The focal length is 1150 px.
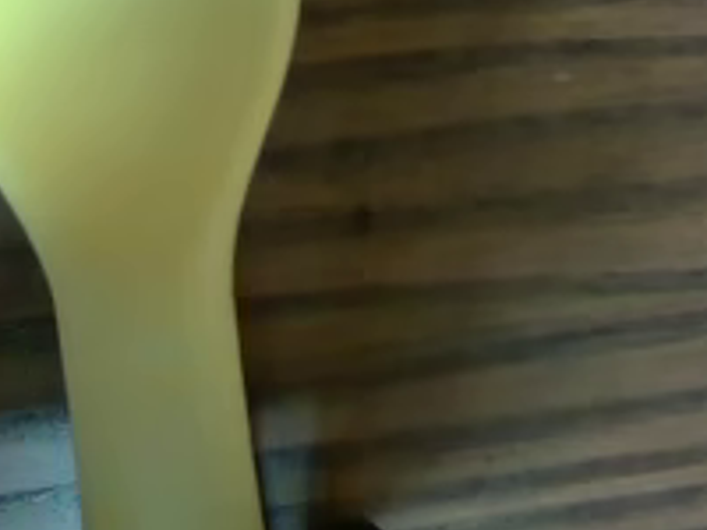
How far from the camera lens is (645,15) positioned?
0.09 m

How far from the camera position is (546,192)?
0.301ft

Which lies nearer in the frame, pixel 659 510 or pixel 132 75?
pixel 132 75

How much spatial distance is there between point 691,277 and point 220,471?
0.135 feet

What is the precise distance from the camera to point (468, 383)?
99 millimetres

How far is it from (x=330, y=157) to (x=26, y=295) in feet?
0.08

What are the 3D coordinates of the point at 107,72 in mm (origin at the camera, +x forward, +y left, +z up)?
(71, 16, 12)

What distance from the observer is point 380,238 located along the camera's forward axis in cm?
9.0

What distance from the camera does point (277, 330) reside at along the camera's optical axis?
0.09 m

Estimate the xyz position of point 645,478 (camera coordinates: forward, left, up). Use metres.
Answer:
(0.107, -0.024, -0.018)

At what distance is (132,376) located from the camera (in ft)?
0.26

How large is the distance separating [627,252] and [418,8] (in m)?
0.03

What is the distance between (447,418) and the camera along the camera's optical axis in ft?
0.33

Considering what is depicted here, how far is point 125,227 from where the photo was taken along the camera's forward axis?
0.08 m

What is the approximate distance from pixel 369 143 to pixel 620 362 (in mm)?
30

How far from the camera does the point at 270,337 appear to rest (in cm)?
9.2

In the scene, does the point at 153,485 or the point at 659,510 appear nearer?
the point at 153,485

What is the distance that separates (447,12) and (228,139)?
0.02m

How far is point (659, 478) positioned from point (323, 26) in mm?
52

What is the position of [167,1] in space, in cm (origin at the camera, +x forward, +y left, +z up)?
(7.0, 1.2, 1.6)
